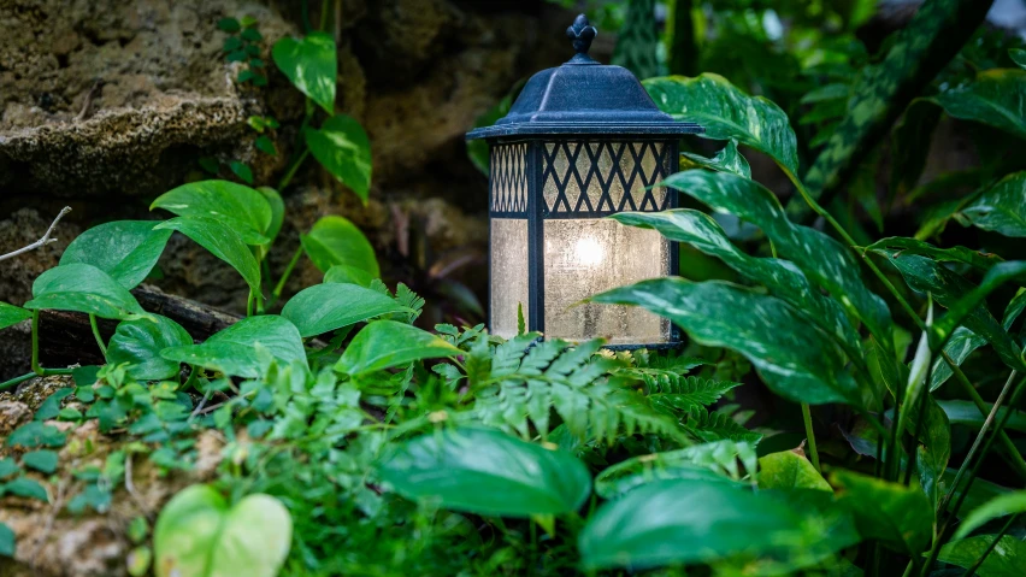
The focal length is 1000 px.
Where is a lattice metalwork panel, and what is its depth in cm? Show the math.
Pixel: (603, 177)
Edge pixels: (543, 180), (668, 174)
Size in pixels = sqrt((668 - 543)^2 + (180 - 174)^2) = 125 px
Actual size ≈ 11.0 cm
Depth = focal length * actual size / size in pixels = 1000 * 11.0 / 125 = 88.0 cm
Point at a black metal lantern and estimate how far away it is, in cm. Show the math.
Pixel: (571, 195)
Edge pixels: (573, 340), (583, 15)
Size in pixels = sqrt((583 - 573)^2 + (340 - 15)^2) = 325 px
Actual size ≈ 28.8 cm
Depth = focal length * actual size / size in pixels = 1000 * 28.8 / 325 = 88.6 cm
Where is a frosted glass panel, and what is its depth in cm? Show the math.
Pixel: (599, 272)
Edge pixels: (571, 219), (631, 343)
Size in pixels = sqrt((631 - 571)^2 + (343 - 219)^2) = 138 px
Actual size ≈ 12.3 cm
Depth = focal length * actual size / size in pixels = 1000 * 12.3 / 138 = 89.1 cm
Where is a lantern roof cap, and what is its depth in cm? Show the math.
Pixel: (583, 99)
Edge pixels: (467, 133), (699, 125)
Size in pixels = sqrt((699 - 467)^2 + (133 - 125)^2) = 232 px
Actual size ≈ 20.5 cm
Depth = focal length * actual size / size in pixels = 1000 * 20.5 / 232 = 88.4 cm
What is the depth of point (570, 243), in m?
0.882
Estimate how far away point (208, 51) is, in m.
1.179
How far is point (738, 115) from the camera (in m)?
0.977
